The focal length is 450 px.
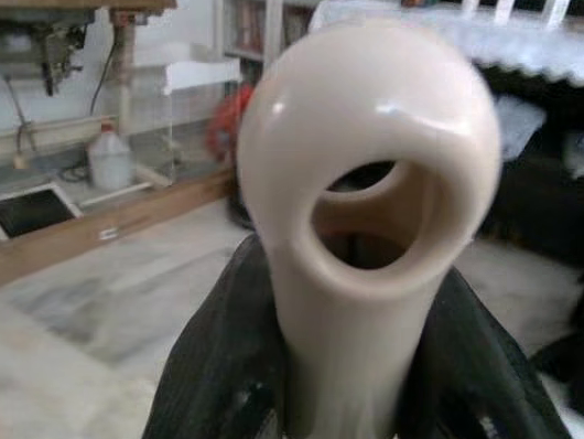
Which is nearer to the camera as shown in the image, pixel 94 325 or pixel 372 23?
pixel 372 23

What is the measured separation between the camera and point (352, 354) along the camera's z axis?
6.0 cm

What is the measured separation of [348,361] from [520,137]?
49.53 inches

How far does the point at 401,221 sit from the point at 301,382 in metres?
0.028

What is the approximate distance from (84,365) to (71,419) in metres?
0.122

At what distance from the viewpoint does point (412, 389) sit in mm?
68

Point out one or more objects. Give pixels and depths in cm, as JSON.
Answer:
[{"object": "beige broom handle", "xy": [367, 211], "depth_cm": 6.8}]

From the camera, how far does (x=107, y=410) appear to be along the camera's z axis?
898 millimetres

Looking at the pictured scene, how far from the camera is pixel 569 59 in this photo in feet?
3.471

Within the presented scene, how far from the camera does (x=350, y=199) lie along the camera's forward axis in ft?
0.224

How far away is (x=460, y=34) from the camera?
1.188 m

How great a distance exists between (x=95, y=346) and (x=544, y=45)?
4.241ft

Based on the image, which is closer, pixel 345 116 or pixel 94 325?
pixel 345 116

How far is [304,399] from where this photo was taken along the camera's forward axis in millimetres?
68

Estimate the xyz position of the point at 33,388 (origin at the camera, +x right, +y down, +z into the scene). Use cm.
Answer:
(-53.4, 35.0, 92.1)

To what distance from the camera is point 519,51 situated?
1115mm

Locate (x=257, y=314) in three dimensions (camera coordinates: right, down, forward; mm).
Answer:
(-5, 14, 66)
